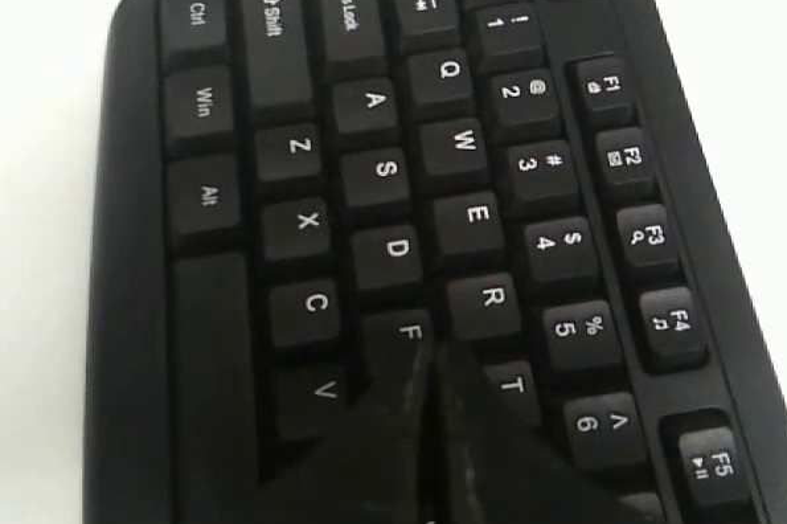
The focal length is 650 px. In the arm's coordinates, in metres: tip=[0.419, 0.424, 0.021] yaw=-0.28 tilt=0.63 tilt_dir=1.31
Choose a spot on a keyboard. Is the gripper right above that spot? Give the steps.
Keyboard: at (427, 144)
Where the gripper would land: (429, 424)
Offset right in the image ≈ -0.001 m
Offset up in the image ≈ 0.062 m
Image right, in the arm's axes = (cos(yaw), sin(yaw)) = (cos(-0.28), sin(-0.28)) = (0.961, -0.276)
Image up, in the arm's axes = (-sin(yaw), cos(yaw)) = (0.276, 0.961)
Move = offset right × image right + offset up × image up = -0.001 × (0.961, -0.276) + 0.062 × (0.276, 0.961) = (0.016, 0.060) m
Target = tip + move = (0.419, 0.424) + (0.016, 0.060) = (0.435, 0.484) m
Length of the move = √(0.016² + 0.060²) = 0.062 m
Lined up (within 0.02 m)? 0.062 ≥ 0.02, so no
